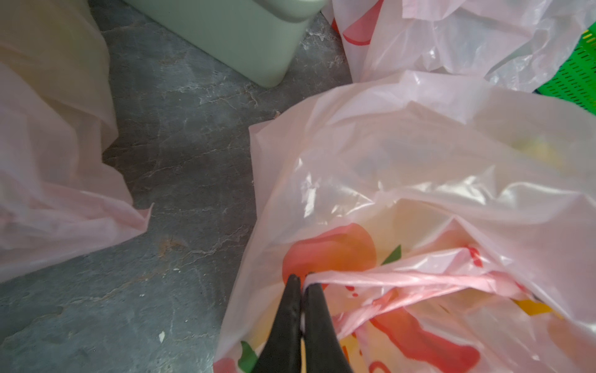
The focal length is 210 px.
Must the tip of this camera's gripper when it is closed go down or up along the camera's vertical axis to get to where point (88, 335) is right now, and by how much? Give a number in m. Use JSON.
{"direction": "down", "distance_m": 0.047}

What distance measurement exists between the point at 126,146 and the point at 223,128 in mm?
74

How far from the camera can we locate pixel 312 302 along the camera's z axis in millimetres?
76

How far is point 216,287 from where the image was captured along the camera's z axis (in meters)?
0.166

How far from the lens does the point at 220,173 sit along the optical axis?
18.1cm

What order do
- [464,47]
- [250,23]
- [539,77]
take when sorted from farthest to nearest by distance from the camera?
[539,77] → [464,47] → [250,23]

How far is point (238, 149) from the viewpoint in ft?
0.621

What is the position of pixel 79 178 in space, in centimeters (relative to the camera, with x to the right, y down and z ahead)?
(-9.9, -0.1, 9.3)

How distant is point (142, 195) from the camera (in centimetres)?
16.1

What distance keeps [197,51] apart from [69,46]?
9.4cm

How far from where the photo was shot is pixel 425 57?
6.33 inches

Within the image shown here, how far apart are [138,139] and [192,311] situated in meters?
0.134

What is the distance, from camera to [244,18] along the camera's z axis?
0.124 m

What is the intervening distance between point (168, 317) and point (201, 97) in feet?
0.551

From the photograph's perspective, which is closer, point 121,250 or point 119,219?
point 119,219

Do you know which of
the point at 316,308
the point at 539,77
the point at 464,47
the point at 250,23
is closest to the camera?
the point at 316,308

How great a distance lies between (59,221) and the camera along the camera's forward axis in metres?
0.081

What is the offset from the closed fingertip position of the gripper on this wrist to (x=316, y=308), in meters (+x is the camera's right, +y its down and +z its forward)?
(0.005, -0.008, -0.022)

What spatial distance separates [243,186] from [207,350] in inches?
4.74

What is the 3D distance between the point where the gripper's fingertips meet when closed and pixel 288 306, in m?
0.023

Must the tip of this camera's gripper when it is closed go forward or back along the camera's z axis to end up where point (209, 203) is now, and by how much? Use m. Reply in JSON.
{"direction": "forward", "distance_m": 0.080}

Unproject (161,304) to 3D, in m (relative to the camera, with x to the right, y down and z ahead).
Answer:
(-0.103, 0.086, 0.154)

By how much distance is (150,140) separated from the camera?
169 mm

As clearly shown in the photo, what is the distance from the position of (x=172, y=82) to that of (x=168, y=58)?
21mm

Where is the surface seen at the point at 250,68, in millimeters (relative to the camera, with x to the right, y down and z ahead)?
(-42, -88, 175)

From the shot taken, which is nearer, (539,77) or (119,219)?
(119,219)

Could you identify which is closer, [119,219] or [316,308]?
[316,308]
